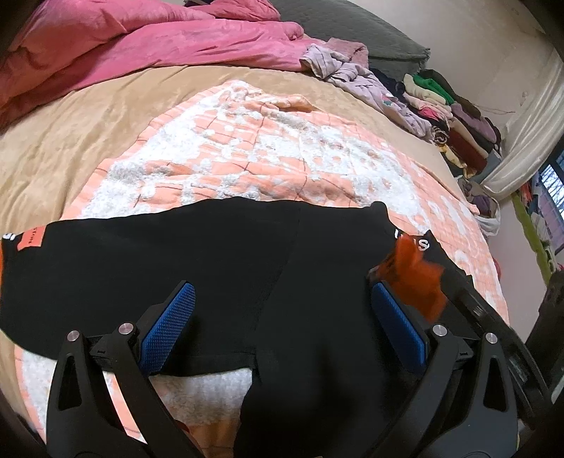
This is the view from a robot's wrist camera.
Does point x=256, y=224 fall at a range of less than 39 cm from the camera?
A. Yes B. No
A. Yes
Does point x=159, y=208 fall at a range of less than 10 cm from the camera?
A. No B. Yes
A. No
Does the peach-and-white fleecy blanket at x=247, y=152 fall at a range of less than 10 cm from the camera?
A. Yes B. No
B. No
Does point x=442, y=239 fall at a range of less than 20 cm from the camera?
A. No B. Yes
A. No
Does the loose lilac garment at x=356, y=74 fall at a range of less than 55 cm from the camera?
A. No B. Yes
A. No
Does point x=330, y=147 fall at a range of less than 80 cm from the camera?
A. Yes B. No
A. Yes
